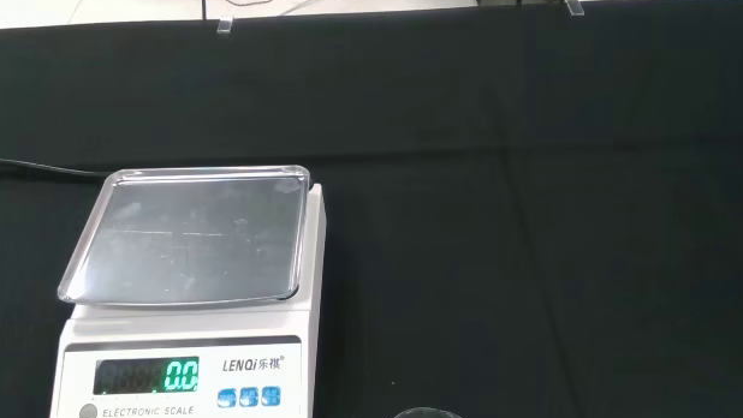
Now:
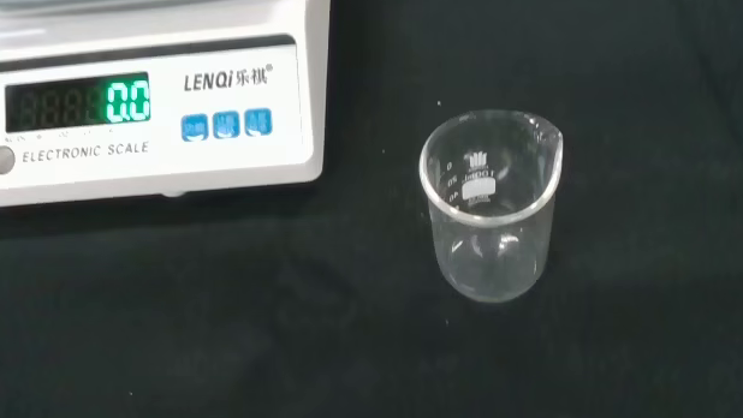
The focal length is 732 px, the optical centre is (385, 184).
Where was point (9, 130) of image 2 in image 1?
[95, 392]
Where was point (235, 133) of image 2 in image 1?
[254, 403]
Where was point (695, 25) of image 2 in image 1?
[562, 340]
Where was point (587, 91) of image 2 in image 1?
[491, 383]
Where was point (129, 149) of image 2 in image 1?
[179, 411]
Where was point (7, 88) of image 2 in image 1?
[98, 362]
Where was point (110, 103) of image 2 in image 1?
[167, 376]
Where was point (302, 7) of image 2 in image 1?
[306, 316]
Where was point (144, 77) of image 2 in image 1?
[195, 359]
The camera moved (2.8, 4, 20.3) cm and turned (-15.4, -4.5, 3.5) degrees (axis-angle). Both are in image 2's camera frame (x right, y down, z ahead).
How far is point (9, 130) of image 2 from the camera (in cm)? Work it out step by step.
Same point in image 1: (95, 392)
Lens distortion: small
Without the rotation = (95, 392) rotated by (15.4, 4.5, -3.5) degrees = (176, 202)
Parallax in x = 176 − 9 = 167 px
Pixels from centre = 176 − 385 = -209 px
Depth = (focal length × move right − pixels from centre × move ahead) / parallax = (732 × 2.8 − (-209) × 20.3) / 167 = (2049.6 − (-4242.7)) / 167 = 6292.3 / 167 = 37.7 cm
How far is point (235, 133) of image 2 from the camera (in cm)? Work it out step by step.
Same point in image 1: (254, 403)
Lens distortion: small
Without the rotation = (254, 403) rotated by (15.4, 4.5, -3.5) degrees = (324, 204)
Parallax in x = 324 − 235 = 89 px
Pixels from centre = 324 − 385 = -61 px
Depth = (focal length × move right − pixels from centre × move ahead) / parallax = (732 × 2.8 − (-61) × 20.3) / 89 = (2049.6 − (-1238.3)) / 89 = 3287.9 / 89 = 36.9 cm
